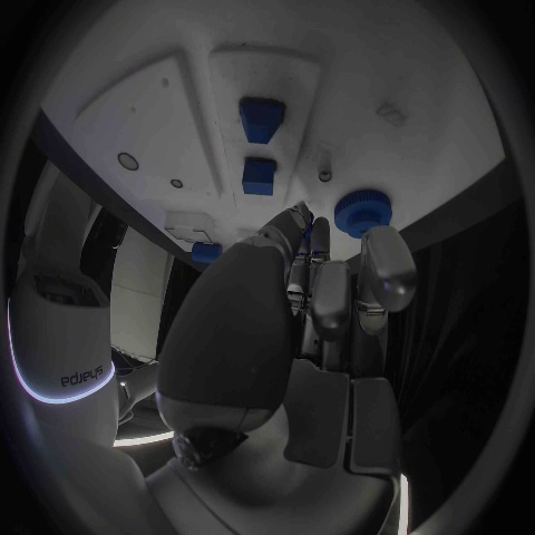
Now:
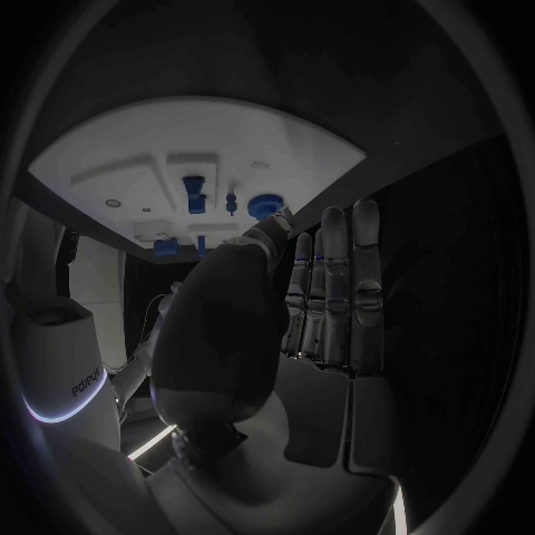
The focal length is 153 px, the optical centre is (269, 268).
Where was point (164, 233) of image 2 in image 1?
[203, 231]
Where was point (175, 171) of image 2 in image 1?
[228, 78]
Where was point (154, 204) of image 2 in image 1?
[187, 173]
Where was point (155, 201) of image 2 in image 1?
[189, 165]
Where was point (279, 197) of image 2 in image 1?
[387, 198]
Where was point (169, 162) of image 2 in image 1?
[219, 50]
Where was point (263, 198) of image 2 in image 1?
[366, 196]
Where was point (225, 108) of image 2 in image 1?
out of view
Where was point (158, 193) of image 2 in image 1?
[193, 144]
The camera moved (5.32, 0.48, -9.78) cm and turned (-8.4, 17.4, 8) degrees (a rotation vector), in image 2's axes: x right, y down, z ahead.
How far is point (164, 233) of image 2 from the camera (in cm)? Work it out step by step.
In image 1: (203, 231)
Lens distortion: too large to triangulate
Depth by eye: about 24.3 cm
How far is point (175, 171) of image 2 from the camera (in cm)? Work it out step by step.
In image 1: (228, 78)
Lens distortion: too large to triangulate
Depth by eye: about 12.6 cm
